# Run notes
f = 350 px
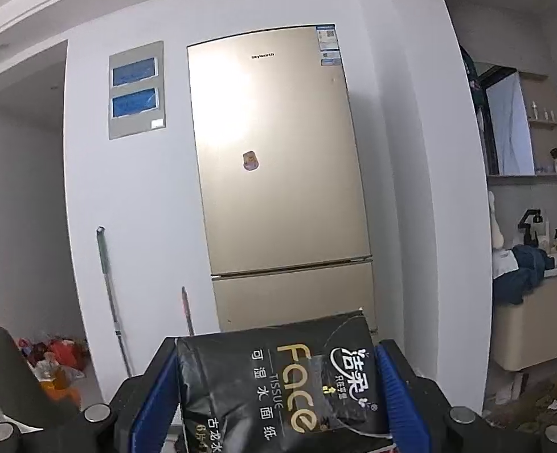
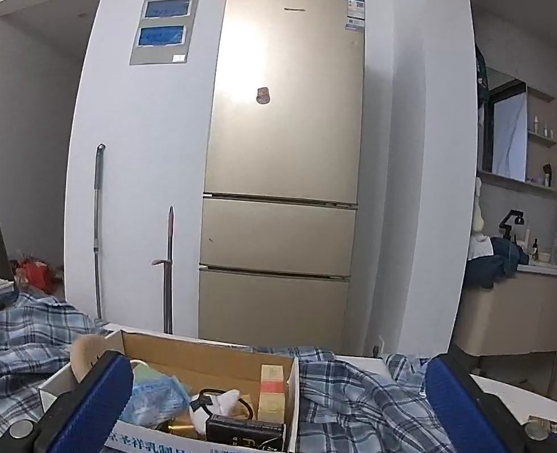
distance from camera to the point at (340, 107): 1.14 metres
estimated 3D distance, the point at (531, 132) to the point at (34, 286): 3.77 metres
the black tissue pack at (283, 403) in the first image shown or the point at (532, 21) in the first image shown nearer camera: the black tissue pack at (283, 403) in the first image shown
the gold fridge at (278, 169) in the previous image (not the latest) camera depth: 1.10 metres
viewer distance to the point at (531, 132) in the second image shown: 1.58 metres
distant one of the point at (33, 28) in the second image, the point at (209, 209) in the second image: the point at (33, 28) in the second image
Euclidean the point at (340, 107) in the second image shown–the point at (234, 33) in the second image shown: 0.47 metres
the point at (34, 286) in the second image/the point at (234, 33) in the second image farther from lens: the point at (34, 286) in the second image
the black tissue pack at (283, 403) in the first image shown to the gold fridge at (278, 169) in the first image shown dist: 1.03 metres
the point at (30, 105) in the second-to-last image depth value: 2.46 metres
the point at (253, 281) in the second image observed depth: 1.18 metres
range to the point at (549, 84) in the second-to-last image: 1.48 metres
